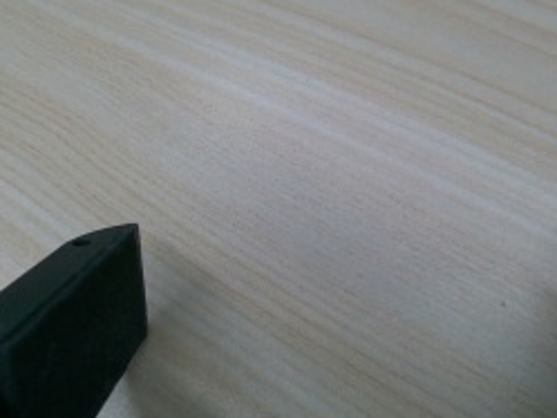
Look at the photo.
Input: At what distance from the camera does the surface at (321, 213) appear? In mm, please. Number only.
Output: 110
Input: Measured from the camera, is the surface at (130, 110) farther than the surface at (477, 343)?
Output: Yes.
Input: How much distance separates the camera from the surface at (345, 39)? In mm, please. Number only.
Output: 134
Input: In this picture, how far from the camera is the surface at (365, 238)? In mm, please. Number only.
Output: 107
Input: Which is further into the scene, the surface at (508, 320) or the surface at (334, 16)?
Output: surface at (334, 16)
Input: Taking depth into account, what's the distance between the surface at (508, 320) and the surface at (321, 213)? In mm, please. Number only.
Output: 46
